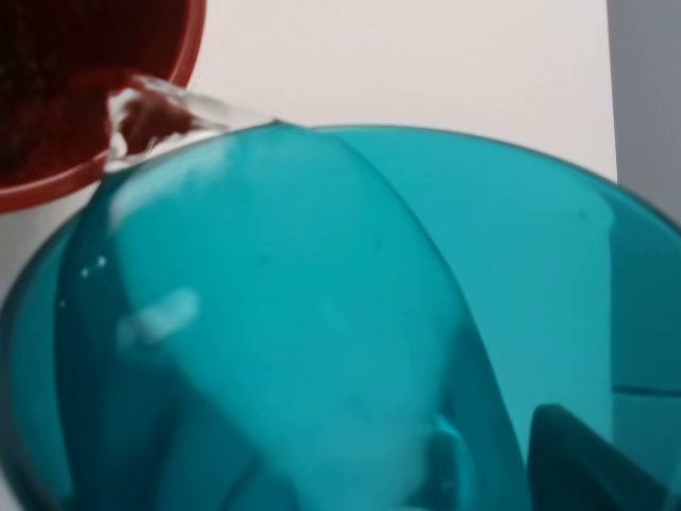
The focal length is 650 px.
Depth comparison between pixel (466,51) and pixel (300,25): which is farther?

Looks like pixel (466,51).

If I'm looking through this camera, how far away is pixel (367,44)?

25 cm.

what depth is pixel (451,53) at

Approximately 28 cm.

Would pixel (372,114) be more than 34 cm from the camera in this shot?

no

